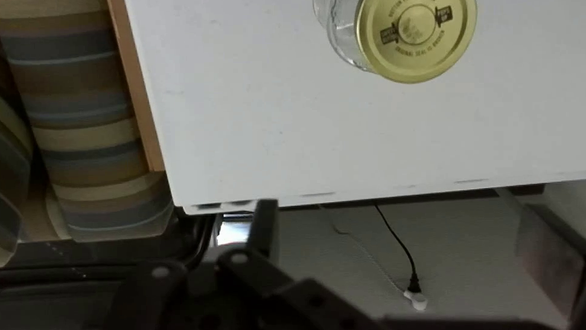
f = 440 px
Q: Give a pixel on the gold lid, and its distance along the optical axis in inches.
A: x=416, y=20, 9.4in
